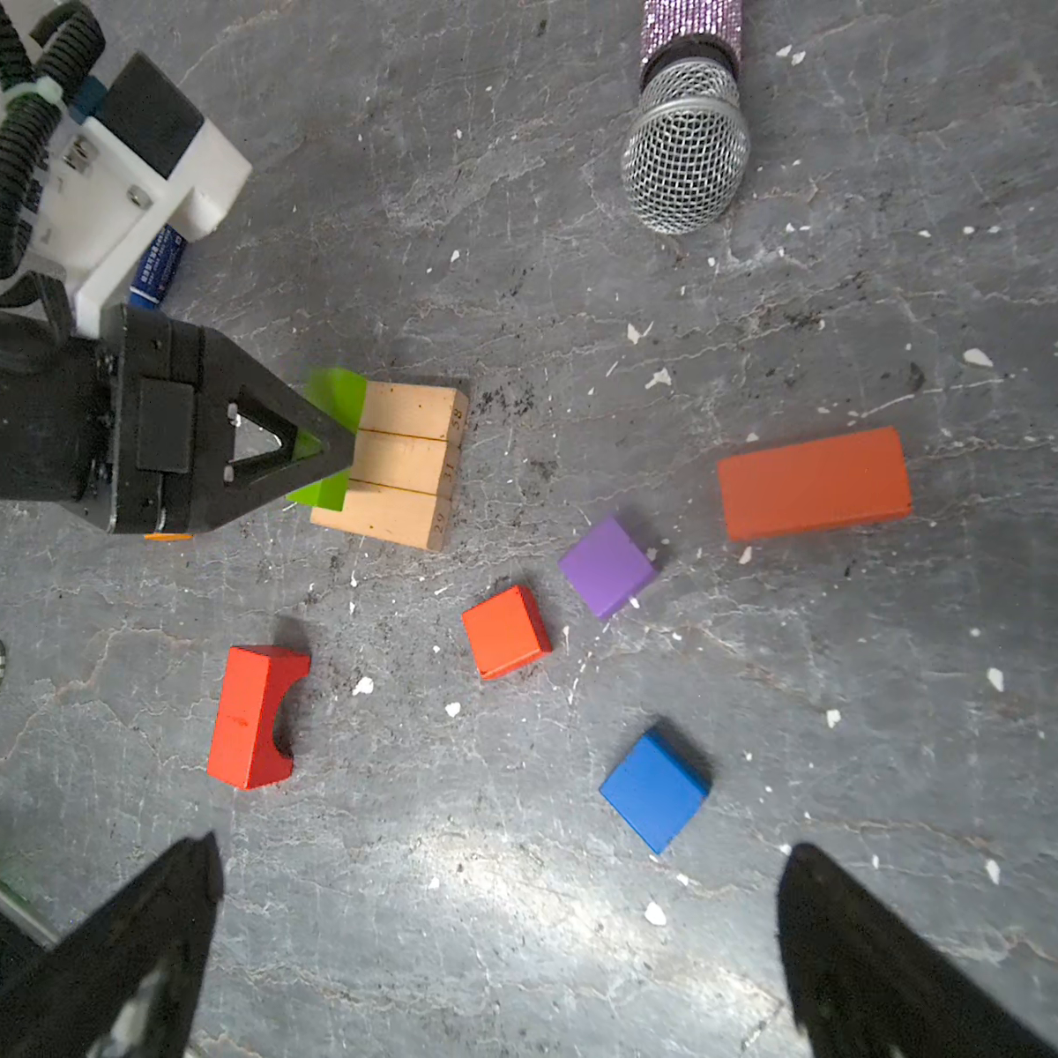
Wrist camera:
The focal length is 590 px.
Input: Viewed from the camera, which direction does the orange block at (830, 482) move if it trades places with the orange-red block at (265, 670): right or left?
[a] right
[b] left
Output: b
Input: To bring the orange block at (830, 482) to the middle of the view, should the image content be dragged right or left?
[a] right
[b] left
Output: b
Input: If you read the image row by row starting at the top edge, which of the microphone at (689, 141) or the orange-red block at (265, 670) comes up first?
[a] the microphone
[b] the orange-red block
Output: a
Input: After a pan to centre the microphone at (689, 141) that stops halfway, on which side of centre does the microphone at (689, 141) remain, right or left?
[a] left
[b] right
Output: b
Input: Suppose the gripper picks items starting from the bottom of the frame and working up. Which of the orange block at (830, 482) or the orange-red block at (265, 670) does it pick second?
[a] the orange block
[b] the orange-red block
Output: a
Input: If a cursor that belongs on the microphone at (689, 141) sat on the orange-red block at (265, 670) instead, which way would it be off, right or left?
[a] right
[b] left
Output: b
